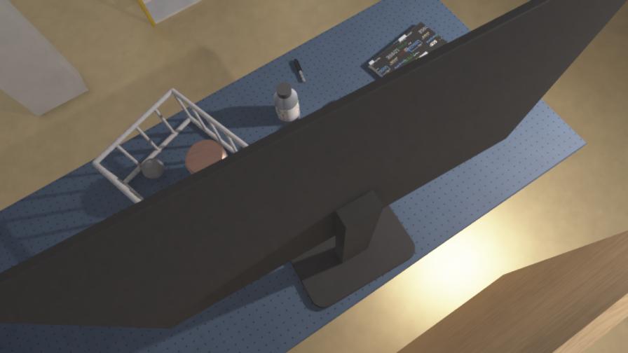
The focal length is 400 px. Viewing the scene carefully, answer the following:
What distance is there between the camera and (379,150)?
40.1cm

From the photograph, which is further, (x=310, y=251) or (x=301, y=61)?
(x=301, y=61)

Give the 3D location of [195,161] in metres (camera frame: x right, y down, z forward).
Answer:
(-0.214, -0.027, 0.726)

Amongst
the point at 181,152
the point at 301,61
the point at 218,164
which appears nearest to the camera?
the point at 218,164

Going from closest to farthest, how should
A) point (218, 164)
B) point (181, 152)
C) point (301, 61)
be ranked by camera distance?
point (218, 164) → point (181, 152) → point (301, 61)

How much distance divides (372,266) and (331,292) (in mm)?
88

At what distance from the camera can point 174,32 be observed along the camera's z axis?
200.2 centimetres

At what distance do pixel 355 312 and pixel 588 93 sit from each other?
1.39m

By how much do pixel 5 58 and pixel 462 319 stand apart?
1889mm

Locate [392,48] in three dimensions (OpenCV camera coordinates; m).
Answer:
(0.177, -0.290, 0.911)

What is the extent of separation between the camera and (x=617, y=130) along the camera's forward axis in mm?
1696

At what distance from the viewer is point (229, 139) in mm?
769

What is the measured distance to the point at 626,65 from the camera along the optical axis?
1809mm

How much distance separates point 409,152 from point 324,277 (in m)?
0.36

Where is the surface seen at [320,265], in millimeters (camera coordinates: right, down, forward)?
(12, 165, 747)

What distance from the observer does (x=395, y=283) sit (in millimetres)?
1512

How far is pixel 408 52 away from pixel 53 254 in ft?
2.69

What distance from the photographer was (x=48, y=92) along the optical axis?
1787 millimetres

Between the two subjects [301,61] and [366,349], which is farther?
[366,349]

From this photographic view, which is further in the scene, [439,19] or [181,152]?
[439,19]

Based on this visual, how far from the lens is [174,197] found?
26.8cm

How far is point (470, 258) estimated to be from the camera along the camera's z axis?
1.53m

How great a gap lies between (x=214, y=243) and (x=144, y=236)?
96 millimetres
